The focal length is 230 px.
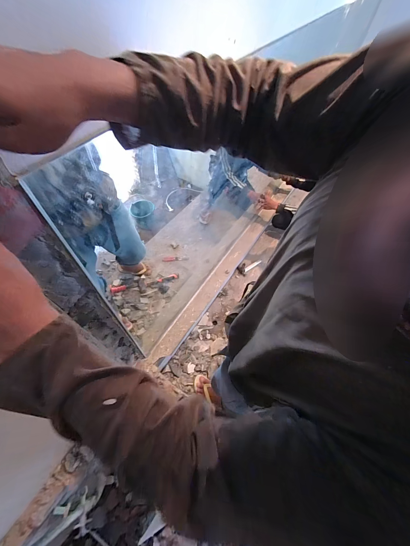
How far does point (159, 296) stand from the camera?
1.549m

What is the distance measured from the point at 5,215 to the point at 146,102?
0.687ft

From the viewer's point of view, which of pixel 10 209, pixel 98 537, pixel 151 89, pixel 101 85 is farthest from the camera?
pixel 98 537

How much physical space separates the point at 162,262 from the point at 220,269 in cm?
55.8

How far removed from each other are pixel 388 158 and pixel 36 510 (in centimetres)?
131.5

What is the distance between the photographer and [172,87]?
22.5 centimetres

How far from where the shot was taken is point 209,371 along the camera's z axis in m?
1.276

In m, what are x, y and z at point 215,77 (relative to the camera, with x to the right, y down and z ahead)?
(0.012, -0.218, 0.256)

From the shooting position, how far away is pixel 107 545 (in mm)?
1439

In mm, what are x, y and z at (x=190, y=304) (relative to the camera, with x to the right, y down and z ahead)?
(-76, 165, 1205)

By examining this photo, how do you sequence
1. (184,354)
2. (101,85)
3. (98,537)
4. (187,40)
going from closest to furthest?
1. (101,85)
2. (187,40)
3. (184,354)
4. (98,537)

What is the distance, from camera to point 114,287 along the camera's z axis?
5.030 ft

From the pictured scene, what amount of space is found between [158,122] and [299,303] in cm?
24.4

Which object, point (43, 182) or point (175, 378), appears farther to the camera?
point (175, 378)

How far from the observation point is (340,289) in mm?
208

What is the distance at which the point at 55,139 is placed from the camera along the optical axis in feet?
0.610

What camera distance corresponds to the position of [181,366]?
1270 millimetres

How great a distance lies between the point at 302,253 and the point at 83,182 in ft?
1.041

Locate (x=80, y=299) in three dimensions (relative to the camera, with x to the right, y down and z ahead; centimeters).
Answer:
(-26.0, 5.6, 47.9)

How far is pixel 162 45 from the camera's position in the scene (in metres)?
0.947

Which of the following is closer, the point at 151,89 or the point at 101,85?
the point at 101,85

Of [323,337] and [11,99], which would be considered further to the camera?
[323,337]

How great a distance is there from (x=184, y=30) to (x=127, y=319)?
139.3cm
